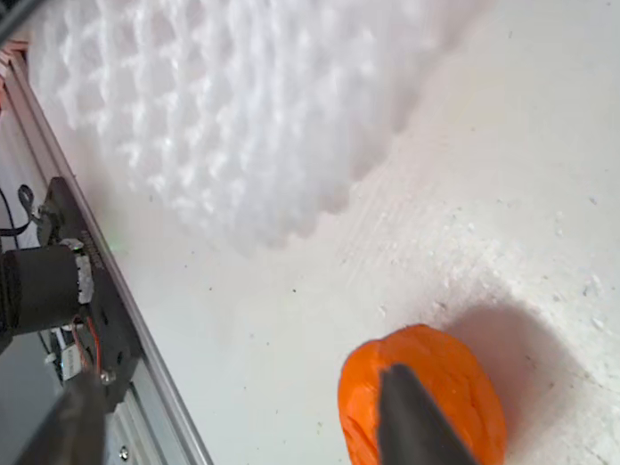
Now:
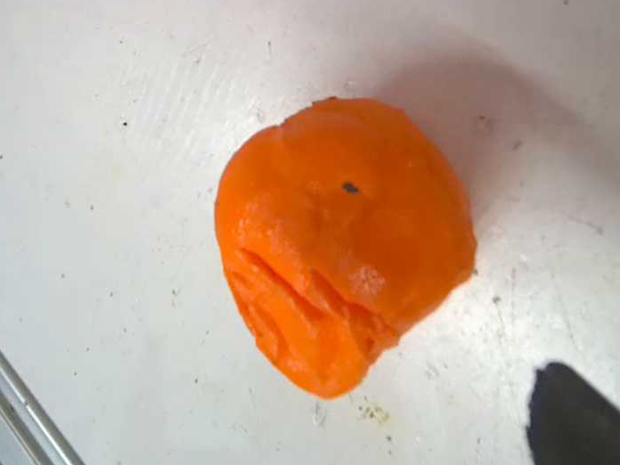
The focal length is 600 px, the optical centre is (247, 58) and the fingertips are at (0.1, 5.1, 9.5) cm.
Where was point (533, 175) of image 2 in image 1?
[561, 409]
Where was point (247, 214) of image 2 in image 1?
[354, 395]
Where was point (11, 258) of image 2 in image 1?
[210, 365]
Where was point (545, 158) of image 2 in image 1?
[570, 399]
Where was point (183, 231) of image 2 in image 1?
[325, 382]
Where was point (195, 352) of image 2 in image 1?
out of view
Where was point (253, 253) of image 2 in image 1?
[355, 421]
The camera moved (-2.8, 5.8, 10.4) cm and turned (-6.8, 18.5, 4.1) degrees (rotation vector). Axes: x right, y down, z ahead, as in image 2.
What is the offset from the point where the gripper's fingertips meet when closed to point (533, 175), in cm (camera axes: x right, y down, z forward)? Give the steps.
Match in image 1: (561, 409)
Lens distortion: small
Corrected for the turn = (561, 409) rotated by (6.8, -18.5, -4.1) degrees = (351, 276)
Parallax in x = 351 - 533 = -182 px
Pixels from centre = 351 - 247 = 104 px
Depth = (focal length · move right - pixels from centre · move ahead) / parallax = (600 · (-2.8) - 104 · 10.4) / (-182) = (-1680 - 1081.6) / (-182) = -2761.6 / (-182) = 15.2 cm
Right of the camera ≈ 7.3 cm
Down from the camera ≈ 2.8 cm
Offset = (right, down, depth) - fingertips = (7.3, 2.8, 15.2) - (0.1, 5.1, 9.5) = (7.2, -2.3, 5.7) cm
If I closed now, would that point be between the fingertips? no
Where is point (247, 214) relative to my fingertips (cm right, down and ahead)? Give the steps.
Match in image 1: (354, 395)
Lens distortion: small, but non-square pixels can throw off triangulation
Depth by eye ≈ 13.9 cm
Right of the camera ≈ 0.0 cm
Down from the camera ≈ 3.4 cm
Offset = (right, down, depth) - fingertips = (0.0, 3.4, 13.9) - (0.1, 5.1, 9.5) = (-0.1, -1.7, 4.4) cm
If I closed now, would that point be between the fingertips? no
